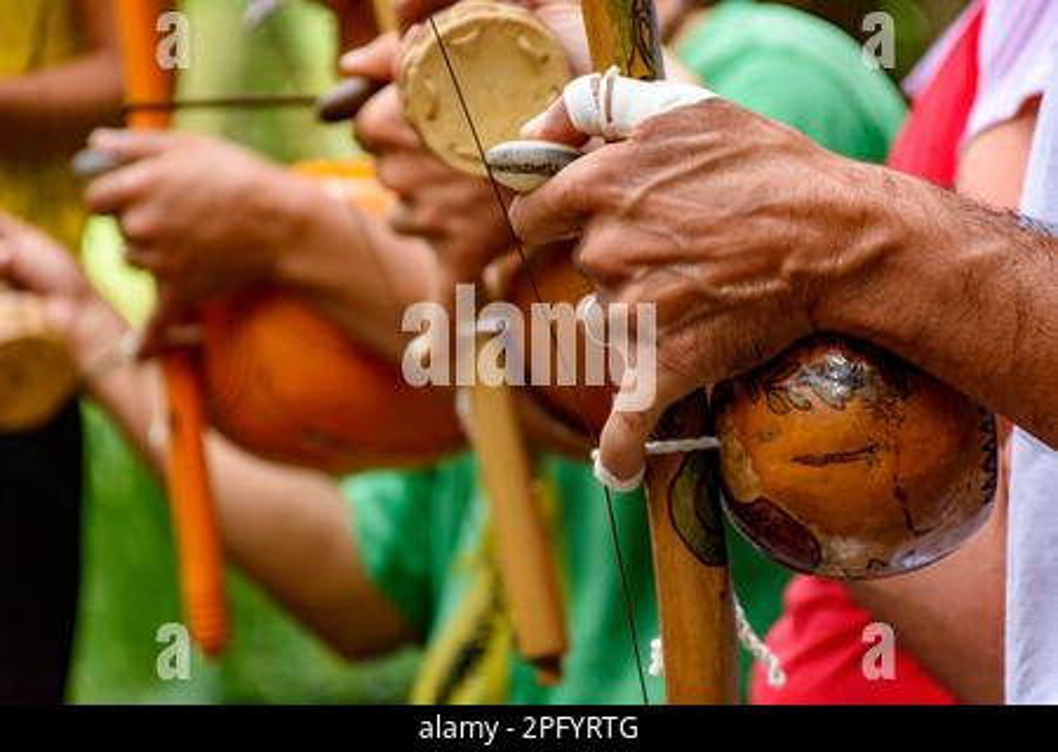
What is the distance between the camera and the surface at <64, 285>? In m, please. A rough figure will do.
Approx. 2.5 m.
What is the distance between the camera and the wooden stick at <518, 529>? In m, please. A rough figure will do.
Approx. 2.1 m.
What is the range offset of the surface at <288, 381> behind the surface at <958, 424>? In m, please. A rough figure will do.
Approx. 0.7 m.
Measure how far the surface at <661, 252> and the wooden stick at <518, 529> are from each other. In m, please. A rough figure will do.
Approx. 0.6 m.
